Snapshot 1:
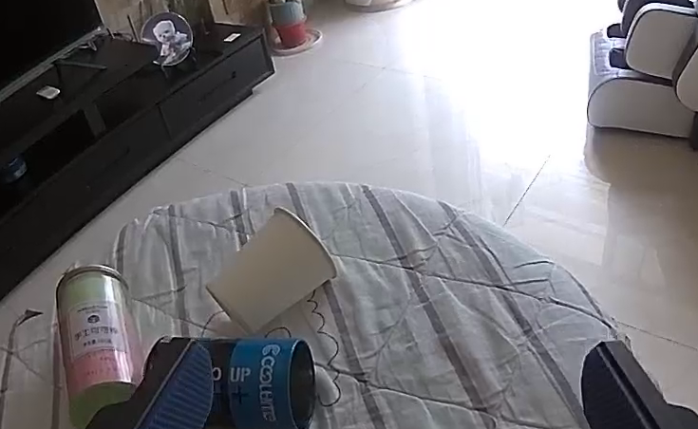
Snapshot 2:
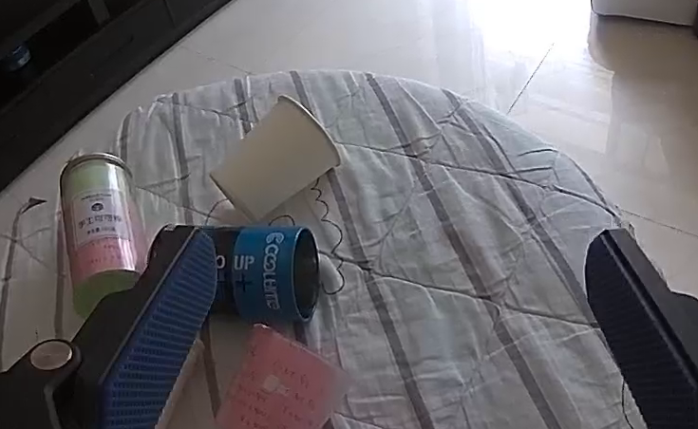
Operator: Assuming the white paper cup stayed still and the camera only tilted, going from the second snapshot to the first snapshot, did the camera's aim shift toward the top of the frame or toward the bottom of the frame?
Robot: toward the top of the frame
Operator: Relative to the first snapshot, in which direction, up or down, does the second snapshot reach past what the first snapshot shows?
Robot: down
